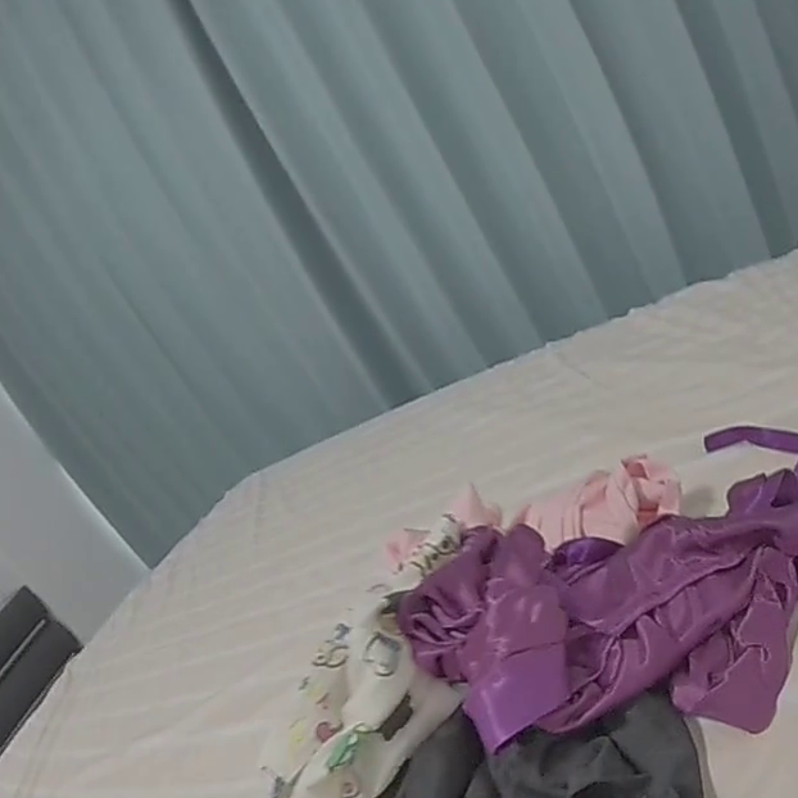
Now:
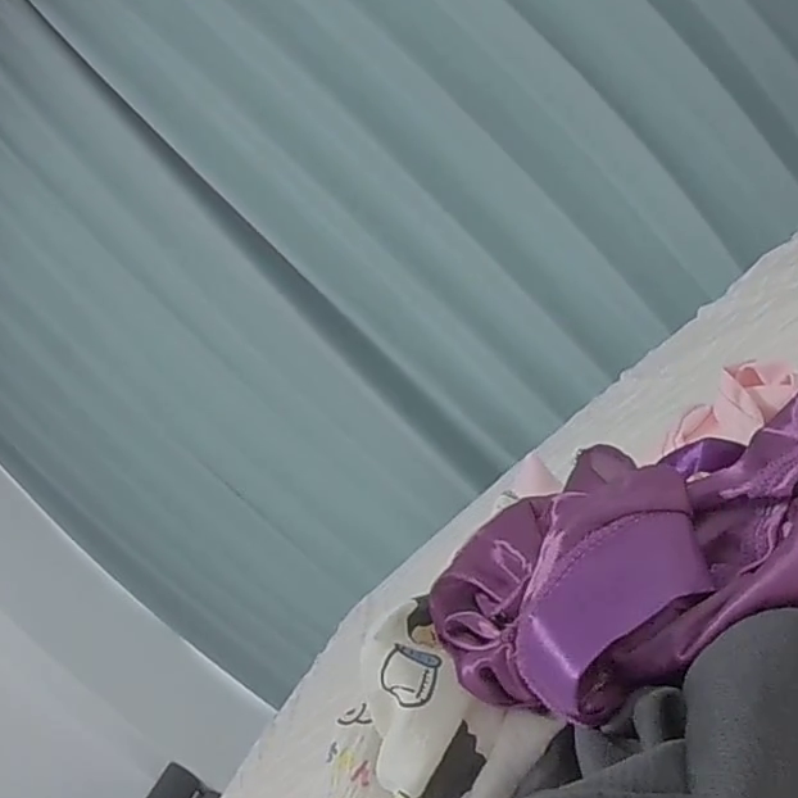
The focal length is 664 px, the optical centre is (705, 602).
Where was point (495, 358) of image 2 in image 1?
[435, 280]
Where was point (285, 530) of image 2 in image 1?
[188, 382]
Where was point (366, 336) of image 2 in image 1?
[317, 224]
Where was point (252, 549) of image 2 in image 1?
[149, 392]
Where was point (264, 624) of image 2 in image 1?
[148, 472]
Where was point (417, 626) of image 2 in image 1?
[386, 615]
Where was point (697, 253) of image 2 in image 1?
[644, 236]
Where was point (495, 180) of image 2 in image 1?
[483, 118]
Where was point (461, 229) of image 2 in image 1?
[437, 153]
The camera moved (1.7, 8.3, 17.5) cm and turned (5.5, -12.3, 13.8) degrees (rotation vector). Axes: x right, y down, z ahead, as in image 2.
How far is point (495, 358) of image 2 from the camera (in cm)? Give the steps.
Same point in image 1: (435, 280)
Lens distortion: too large to triangulate
Depth by eye: about 155.7 cm
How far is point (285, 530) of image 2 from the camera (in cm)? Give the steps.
Same point in image 1: (188, 382)
Lens distortion: too large to triangulate
Depth by eye: about 199.0 cm
